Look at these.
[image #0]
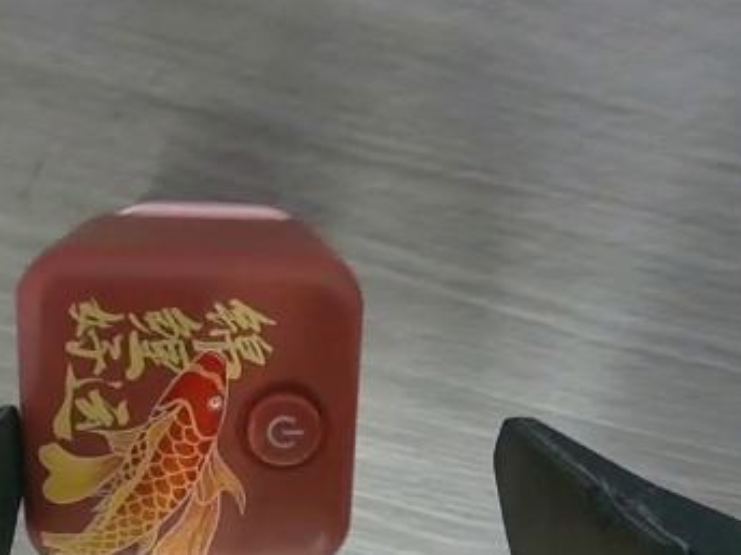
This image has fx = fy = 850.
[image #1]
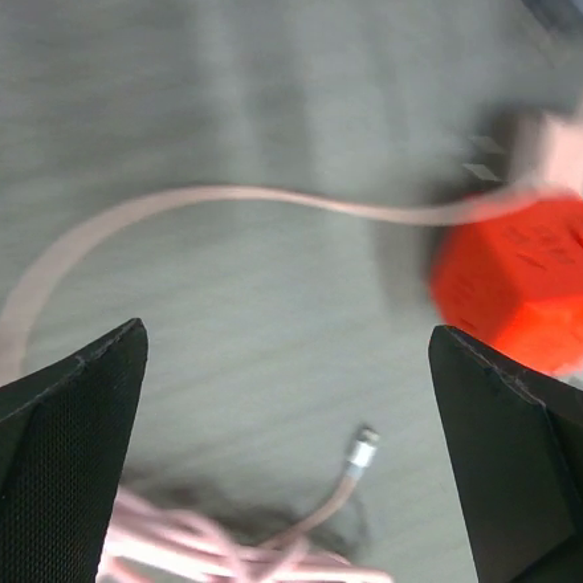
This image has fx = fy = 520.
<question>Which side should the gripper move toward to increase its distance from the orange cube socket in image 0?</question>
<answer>right</answer>
